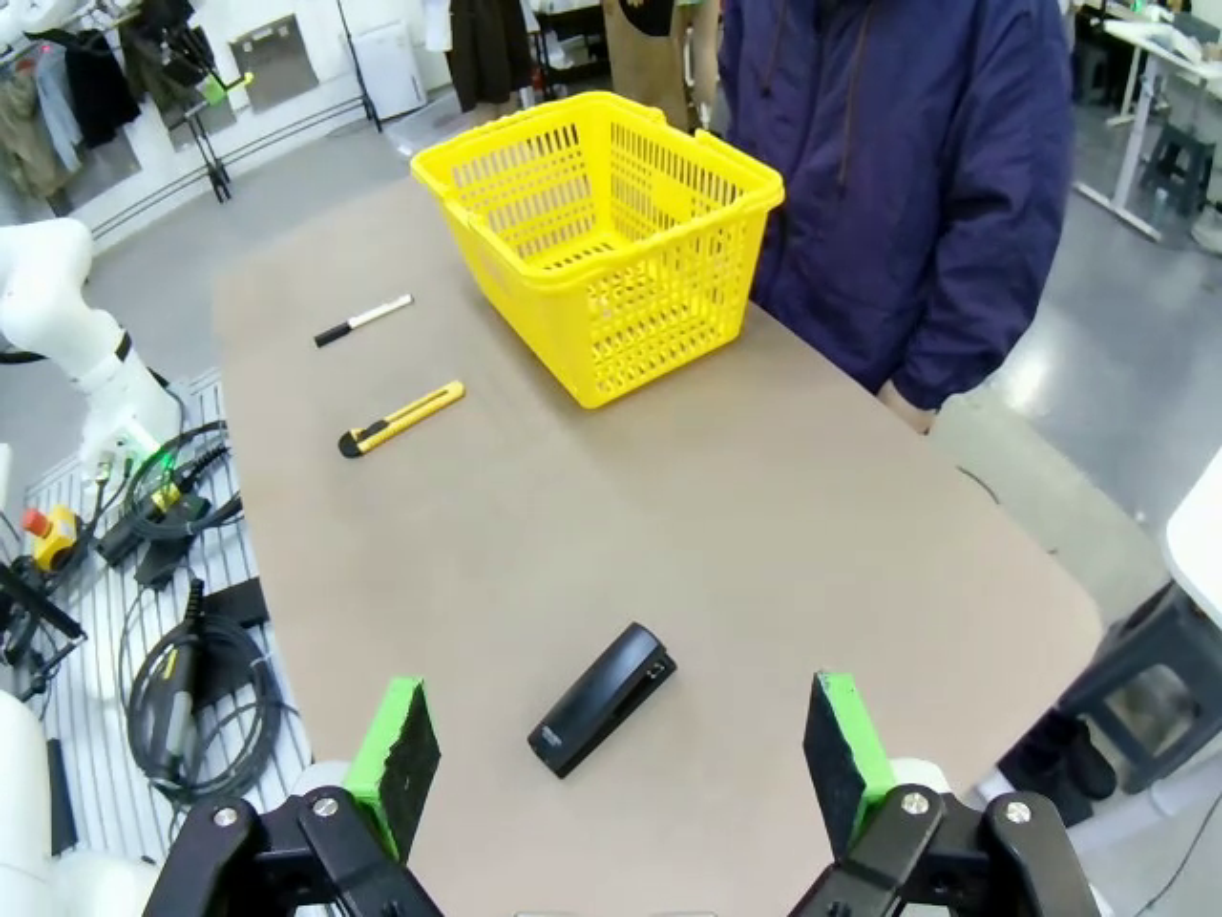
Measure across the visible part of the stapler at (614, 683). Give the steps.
Real size ≈ 11.3 cm
Edges: (541, 758), (658, 640)
Size in pixels = √((658 − 541)² + (758 − 640)²) = 166 px
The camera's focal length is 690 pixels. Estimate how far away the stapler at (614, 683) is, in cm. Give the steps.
Distance from the camera = focal length × real size ÷ size in pixels = 690 × 11.3 ÷ 166 = 47.0 cm
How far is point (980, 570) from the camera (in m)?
0.510
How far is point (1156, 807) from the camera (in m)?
0.695
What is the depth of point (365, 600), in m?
0.567
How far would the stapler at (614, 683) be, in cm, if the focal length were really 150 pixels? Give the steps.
Distance from the camera = focal length × real size ÷ size in pixels = 150 × 11.3 ÷ 166 = 10.2 cm
